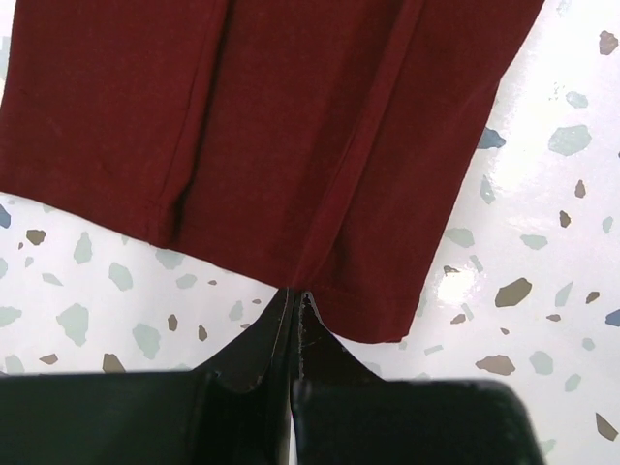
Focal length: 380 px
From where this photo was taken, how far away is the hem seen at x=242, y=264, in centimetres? 22.2 centimetres
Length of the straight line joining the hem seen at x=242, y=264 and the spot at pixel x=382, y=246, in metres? 0.082 metres
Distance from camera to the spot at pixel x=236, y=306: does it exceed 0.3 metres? No
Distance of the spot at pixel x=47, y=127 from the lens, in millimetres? 223 millimetres
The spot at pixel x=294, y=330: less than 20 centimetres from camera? Yes
